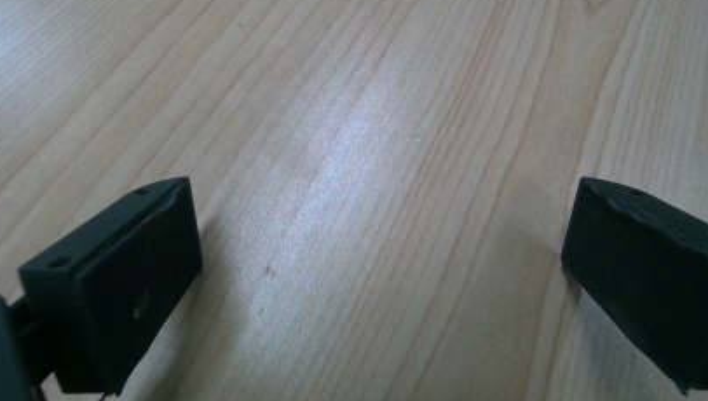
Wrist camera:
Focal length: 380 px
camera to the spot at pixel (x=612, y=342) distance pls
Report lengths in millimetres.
~89 millimetres
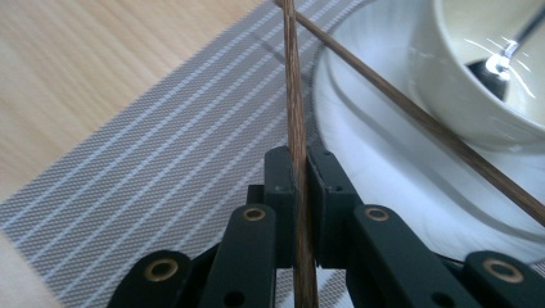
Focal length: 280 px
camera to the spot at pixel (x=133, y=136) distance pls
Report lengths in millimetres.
~174 millimetres
